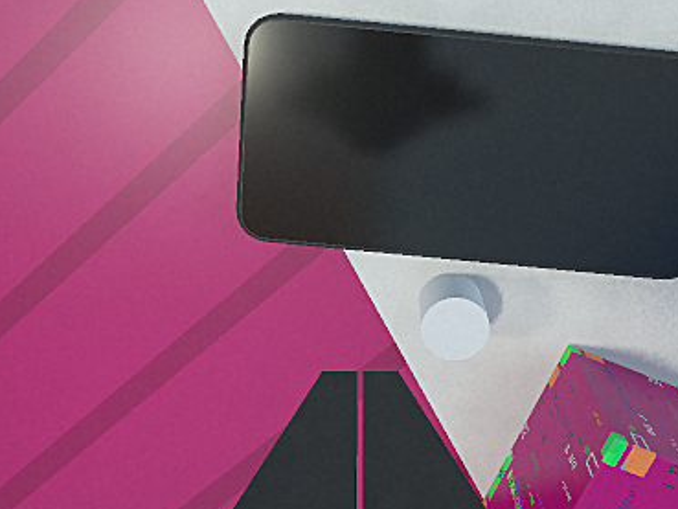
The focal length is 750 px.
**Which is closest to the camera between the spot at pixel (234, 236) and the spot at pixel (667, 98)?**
The spot at pixel (667, 98).

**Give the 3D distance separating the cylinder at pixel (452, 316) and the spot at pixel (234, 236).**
81 millimeters.

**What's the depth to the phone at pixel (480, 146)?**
239 millimeters.

